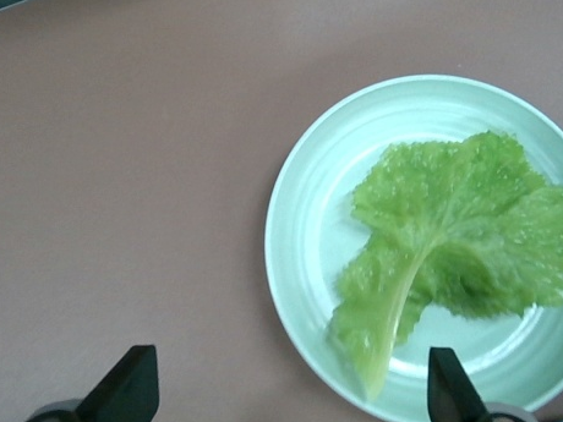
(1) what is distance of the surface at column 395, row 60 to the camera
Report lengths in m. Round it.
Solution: 0.31 metres
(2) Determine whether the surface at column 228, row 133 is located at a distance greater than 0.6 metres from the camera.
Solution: No
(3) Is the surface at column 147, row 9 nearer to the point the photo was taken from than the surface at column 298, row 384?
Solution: No
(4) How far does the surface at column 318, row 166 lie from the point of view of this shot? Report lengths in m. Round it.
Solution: 0.28 metres
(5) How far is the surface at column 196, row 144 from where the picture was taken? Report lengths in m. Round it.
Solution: 0.30 metres
